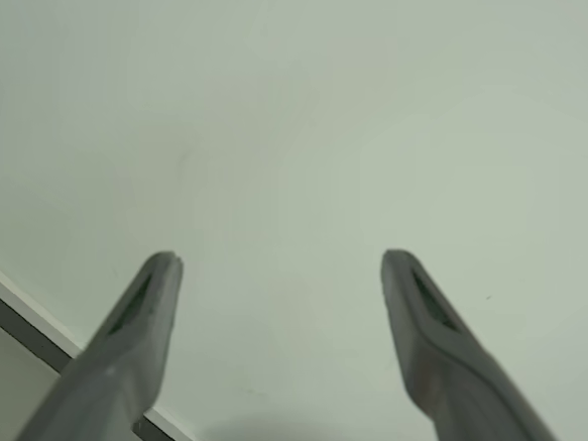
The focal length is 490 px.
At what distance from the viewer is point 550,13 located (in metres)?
0.530

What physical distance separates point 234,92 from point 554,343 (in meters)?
0.600

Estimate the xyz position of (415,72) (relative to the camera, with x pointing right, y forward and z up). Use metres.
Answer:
(0.133, 0.550, 0.164)

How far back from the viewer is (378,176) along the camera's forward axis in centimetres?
60.4

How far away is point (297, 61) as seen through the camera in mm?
534

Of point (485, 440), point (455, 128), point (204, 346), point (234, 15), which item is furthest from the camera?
point (204, 346)

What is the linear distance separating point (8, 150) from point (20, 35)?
0.134m

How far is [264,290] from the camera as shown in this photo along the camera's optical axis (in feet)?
2.200

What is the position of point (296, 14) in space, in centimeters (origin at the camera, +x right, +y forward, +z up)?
(0.2, 51.2, 21.4)

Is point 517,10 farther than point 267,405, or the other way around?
point 267,405

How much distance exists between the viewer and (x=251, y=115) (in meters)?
0.558

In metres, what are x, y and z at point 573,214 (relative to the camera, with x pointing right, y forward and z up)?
(0.361, 0.647, 0.008)

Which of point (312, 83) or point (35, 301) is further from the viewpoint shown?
point (35, 301)

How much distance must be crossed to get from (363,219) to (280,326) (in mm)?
201

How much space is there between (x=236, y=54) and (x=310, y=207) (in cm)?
20.3

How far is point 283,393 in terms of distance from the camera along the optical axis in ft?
2.513

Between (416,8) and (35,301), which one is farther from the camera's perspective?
(35,301)

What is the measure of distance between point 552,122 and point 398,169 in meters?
0.185

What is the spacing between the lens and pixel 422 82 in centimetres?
55.6

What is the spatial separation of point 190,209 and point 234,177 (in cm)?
7.1

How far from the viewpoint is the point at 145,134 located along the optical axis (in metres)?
0.558

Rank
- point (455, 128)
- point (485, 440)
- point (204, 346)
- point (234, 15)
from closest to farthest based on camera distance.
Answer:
point (485, 440)
point (234, 15)
point (455, 128)
point (204, 346)

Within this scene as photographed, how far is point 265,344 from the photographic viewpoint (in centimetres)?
71.8
